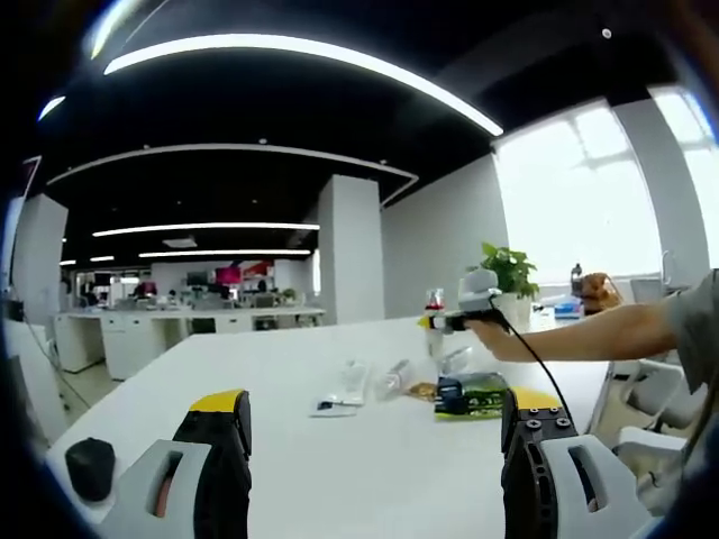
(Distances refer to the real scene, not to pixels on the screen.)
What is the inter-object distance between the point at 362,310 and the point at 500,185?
235.9 centimetres

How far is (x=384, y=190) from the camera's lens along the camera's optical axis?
3.707 meters

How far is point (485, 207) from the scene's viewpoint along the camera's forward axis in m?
2.470

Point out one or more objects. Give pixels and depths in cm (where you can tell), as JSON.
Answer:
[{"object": "green-and-black pack", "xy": [472, 393], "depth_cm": 29.7}, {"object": "white table", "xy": [337, 448], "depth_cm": 20.1}, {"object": "black mouse", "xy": [84, 466]}]

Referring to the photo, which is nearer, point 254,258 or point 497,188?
point 497,188

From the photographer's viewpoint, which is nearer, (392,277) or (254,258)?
(392,277)

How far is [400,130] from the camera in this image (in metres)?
2.338

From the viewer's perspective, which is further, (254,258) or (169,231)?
(254,258)

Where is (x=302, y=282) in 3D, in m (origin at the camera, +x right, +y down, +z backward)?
(-1.444, -0.001, -4.904)

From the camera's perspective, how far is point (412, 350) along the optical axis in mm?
606

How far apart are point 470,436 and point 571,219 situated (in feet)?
8.066

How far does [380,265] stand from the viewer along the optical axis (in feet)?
11.094

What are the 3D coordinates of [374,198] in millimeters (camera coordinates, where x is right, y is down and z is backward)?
(56, -1267, -3420)

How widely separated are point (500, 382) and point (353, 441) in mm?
256

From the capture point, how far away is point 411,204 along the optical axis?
3.498 meters

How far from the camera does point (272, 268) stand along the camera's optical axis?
4.731 meters

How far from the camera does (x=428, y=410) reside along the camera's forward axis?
279mm

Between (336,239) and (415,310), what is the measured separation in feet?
4.971
